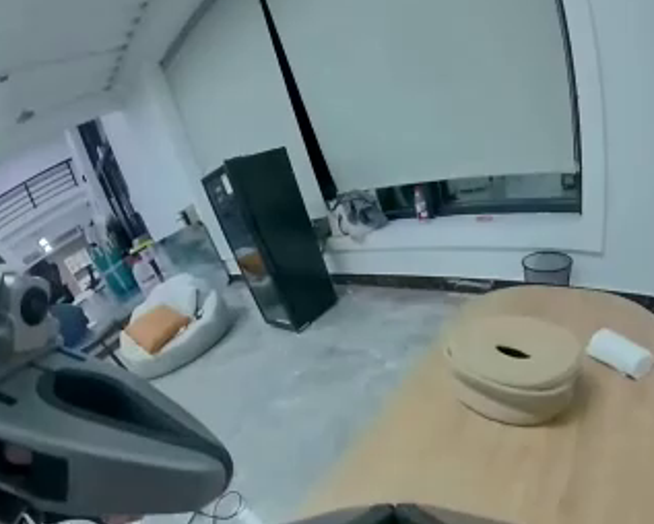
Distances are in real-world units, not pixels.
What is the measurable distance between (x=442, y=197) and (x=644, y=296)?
4.237ft

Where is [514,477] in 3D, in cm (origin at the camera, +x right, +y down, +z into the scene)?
(24.1, 27.2, 28.9)

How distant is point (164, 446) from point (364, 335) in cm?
159.7

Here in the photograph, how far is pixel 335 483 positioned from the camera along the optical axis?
1.291ft

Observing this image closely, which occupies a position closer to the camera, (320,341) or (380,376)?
(380,376)

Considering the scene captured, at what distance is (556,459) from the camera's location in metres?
0.285

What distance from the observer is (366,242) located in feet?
6.837

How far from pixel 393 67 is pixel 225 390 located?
6.488 feet

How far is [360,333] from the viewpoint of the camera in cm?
167.4

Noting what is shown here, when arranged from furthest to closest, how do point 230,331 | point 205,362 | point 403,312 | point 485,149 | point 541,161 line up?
1. point 230,331
2. point 205,362
3. point 403,312
4. point 485,149
5. point 541,161

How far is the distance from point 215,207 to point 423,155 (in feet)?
4.076

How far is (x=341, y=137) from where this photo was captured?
7.069 ft

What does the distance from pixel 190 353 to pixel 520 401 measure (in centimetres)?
222.3

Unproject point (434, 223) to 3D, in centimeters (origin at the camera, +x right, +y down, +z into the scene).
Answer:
(62.7, -24.7, 183.2)

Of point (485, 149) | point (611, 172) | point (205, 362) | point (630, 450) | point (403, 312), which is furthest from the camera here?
point (205, 362)

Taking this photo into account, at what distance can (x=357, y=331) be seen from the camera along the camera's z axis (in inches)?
67.28

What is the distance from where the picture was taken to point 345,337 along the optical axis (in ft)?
5.539

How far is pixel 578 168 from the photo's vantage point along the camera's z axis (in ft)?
3.711

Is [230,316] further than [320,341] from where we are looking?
Yes

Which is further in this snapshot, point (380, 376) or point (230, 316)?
point (230, 316)

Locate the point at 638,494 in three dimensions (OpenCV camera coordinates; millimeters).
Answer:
(371, 255, 183)

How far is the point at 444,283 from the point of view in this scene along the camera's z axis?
1753mm

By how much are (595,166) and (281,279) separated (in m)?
1.660
